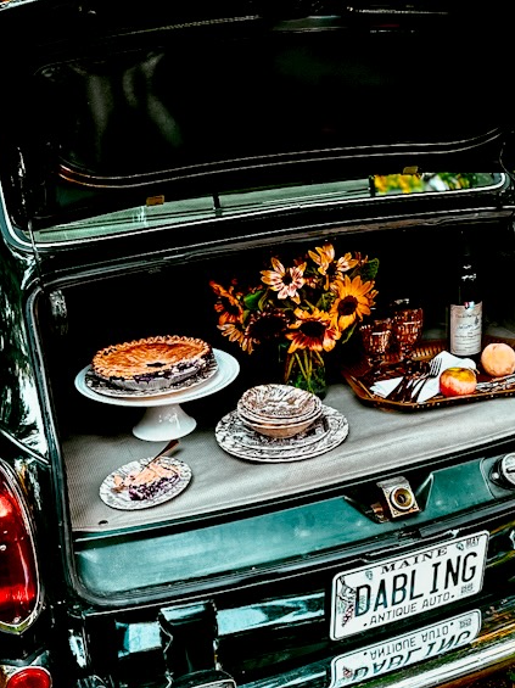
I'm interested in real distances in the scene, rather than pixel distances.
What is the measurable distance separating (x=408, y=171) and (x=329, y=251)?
1.23 feet

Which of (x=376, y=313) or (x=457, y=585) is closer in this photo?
(x=457, y=585)

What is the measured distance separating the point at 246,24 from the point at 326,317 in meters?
0.89

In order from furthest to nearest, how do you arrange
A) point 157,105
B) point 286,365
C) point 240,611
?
point 286,365
point 157,105
point 240,611

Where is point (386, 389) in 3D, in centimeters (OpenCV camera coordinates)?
(40, 14, 264)

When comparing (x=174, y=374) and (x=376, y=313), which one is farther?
(x=376, y=313)

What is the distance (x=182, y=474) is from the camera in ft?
7.19

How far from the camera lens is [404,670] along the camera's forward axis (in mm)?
1986

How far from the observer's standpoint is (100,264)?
2224 mm

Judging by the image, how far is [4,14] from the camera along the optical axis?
5.76 ft

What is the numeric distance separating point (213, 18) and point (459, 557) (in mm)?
1394

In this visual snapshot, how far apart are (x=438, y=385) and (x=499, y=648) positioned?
0.83 meters

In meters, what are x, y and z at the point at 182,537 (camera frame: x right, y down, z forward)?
(-0.16, 0.43, 1.92)

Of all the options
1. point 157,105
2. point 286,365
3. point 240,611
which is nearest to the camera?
point 240,611

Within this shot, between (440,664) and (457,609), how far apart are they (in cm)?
13

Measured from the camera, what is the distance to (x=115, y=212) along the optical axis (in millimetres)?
2387

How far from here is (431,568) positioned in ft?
6.49

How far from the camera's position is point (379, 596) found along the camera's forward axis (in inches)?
76.6

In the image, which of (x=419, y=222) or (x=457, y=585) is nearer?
(x=457, y=585)

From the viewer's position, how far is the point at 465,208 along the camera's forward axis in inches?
104

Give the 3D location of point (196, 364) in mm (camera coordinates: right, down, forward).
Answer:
(-168, 59, 2454)

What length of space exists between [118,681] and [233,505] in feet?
1.42

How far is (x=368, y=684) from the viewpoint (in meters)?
1.95
